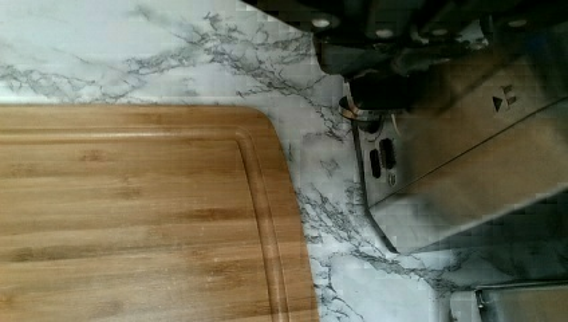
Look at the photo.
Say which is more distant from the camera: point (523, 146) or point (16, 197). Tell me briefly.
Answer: Point (16, 197), I'd say.
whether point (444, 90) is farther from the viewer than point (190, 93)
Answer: No
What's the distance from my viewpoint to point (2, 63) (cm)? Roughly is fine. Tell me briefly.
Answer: Roughly 26cm.
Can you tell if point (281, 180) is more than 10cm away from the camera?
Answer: Yes
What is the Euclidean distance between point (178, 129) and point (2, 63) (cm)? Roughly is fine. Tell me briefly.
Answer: Looks like 12cm.
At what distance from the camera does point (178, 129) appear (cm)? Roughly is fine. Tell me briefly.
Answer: I'd estimate 25cm.
